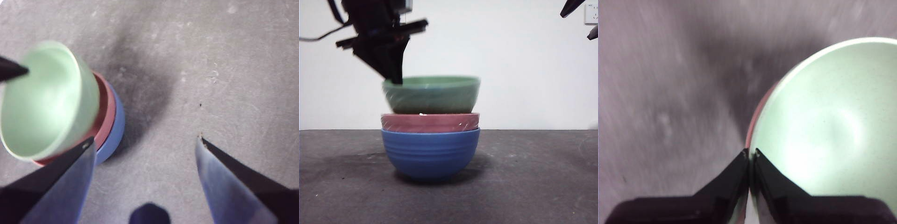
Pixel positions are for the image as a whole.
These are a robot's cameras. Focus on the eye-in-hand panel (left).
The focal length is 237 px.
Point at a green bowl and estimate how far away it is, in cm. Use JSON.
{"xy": [45, 103], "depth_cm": 32.3}
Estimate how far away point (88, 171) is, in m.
0.115
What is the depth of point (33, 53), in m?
0.296
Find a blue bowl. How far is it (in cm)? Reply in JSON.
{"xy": [116, 129], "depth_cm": 31.8}
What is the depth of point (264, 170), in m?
0.293
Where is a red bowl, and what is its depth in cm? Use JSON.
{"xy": [107, 114], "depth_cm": 29.1}
